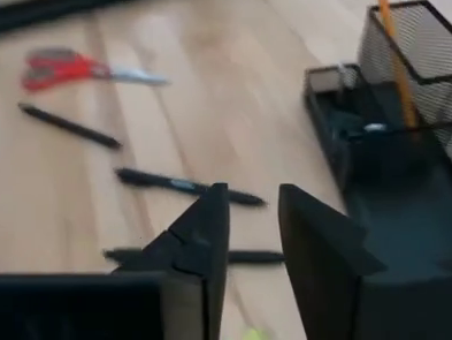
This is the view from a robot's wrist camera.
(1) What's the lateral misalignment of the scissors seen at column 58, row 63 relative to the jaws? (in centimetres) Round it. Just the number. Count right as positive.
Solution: -21
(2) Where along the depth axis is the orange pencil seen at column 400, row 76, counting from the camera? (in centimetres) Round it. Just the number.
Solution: 29
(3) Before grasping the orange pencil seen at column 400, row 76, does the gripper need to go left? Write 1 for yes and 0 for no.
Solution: 0
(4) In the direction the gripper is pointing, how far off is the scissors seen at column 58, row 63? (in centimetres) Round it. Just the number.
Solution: 37
